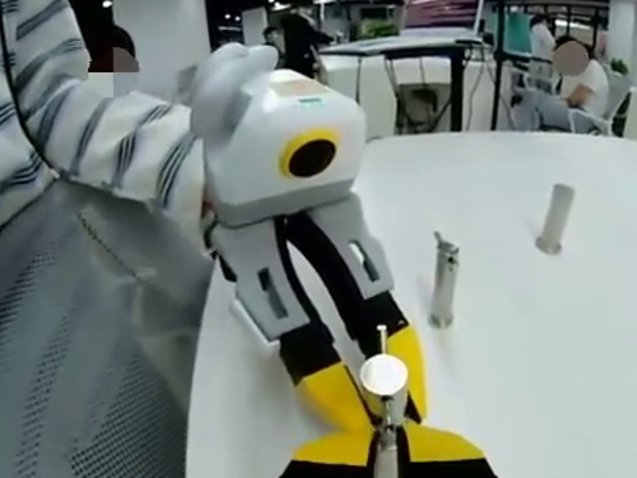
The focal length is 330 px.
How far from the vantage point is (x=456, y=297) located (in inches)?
9.16

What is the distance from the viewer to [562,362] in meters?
0.165

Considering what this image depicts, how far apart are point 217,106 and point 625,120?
11.726 feet

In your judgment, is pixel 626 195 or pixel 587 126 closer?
pixel 626 195

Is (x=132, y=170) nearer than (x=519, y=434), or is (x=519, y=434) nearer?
(x=519, y=434)

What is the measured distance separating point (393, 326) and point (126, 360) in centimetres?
19.2

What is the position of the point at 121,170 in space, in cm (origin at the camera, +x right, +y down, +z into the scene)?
(-14.9, -5.5, 21.7)

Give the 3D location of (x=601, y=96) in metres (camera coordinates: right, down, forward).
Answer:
(1.680, -0.988, 1.387)

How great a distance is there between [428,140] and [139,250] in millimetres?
461

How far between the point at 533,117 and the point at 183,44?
431.0 centimetres

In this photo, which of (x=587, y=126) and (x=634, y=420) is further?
(x=587, y=126)

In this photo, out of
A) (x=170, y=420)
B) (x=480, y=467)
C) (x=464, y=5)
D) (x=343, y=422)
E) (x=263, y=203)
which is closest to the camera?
(x=480, y=467)

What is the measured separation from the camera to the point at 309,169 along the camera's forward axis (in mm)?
146

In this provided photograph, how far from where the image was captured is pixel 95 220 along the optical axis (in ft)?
0.765

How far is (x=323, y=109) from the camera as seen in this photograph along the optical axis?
131mm

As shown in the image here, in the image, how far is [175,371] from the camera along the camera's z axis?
9.19 inches

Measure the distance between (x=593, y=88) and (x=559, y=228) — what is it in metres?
2.084

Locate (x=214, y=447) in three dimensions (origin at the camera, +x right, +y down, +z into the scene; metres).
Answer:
(-0.069, 0.121, 0.167)

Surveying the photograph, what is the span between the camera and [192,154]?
0.212 m

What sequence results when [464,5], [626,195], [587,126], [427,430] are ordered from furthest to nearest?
[587,126], [464,5], [626,195], [427,430]

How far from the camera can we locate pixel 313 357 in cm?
14.0

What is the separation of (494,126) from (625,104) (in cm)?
184.6

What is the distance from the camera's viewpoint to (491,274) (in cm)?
24.6
